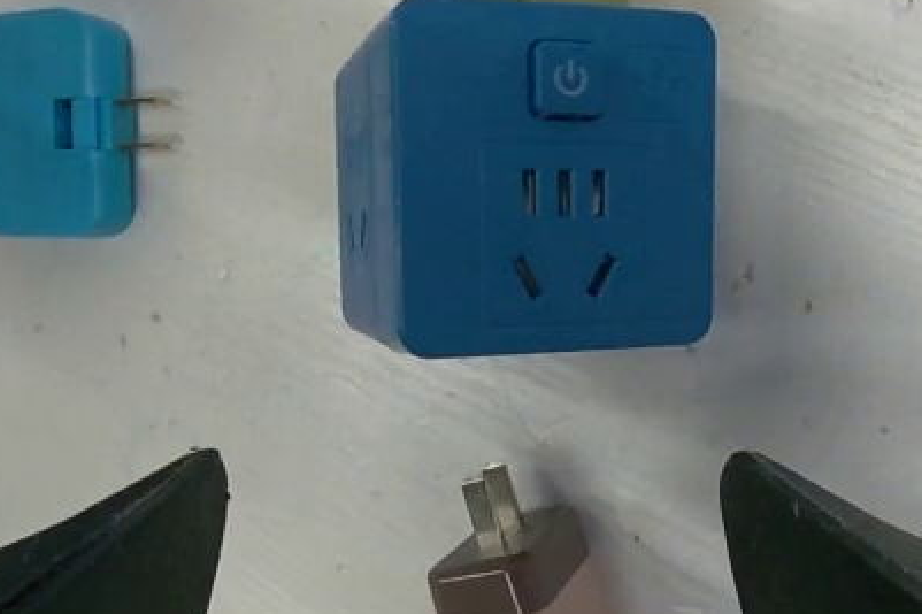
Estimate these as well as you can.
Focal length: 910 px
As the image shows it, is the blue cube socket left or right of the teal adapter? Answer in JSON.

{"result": "right"}

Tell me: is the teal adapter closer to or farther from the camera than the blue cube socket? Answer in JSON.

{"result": "farther"}

